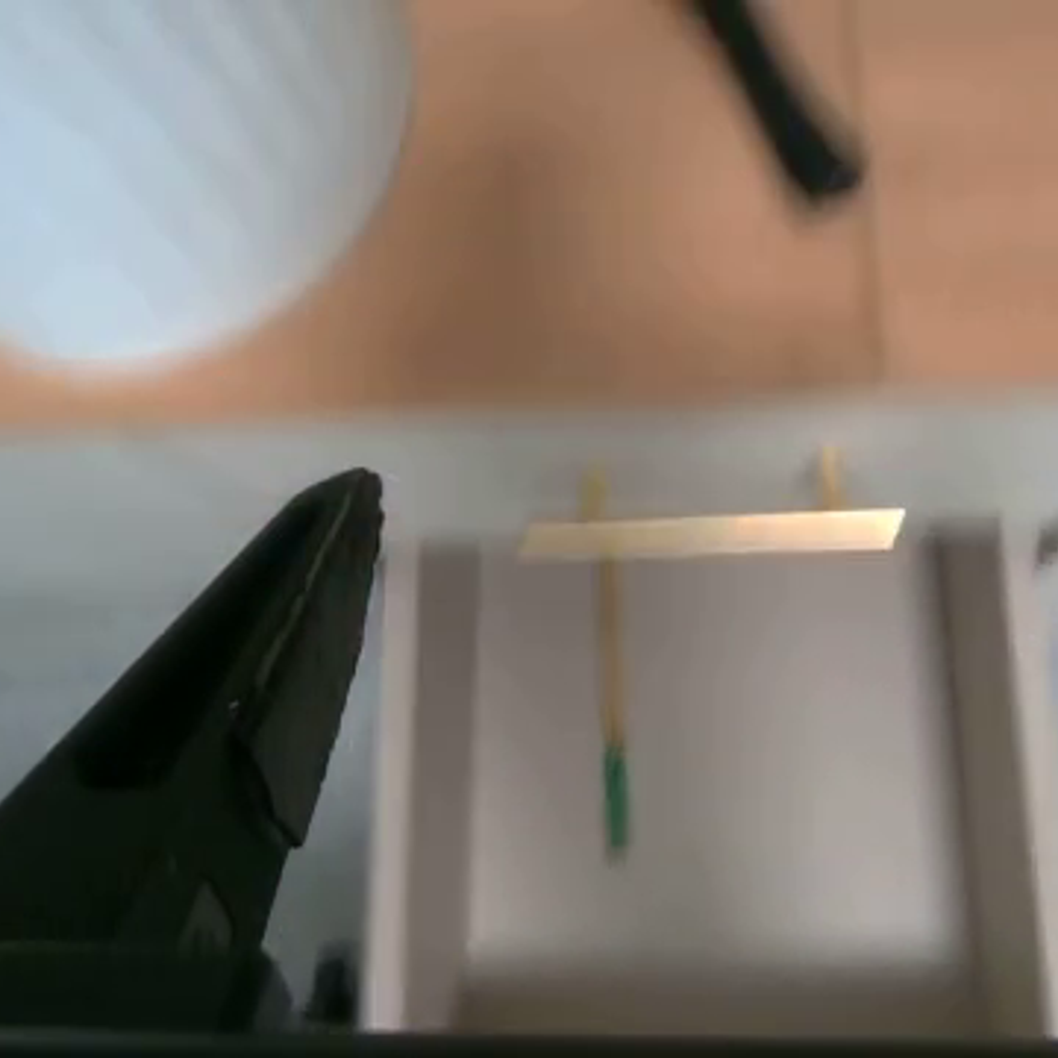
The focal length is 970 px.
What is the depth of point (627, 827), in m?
0.635
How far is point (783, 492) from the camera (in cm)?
43.6
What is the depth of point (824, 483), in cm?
41.0
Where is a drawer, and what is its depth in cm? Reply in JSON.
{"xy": [830, 897], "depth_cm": 62.1}
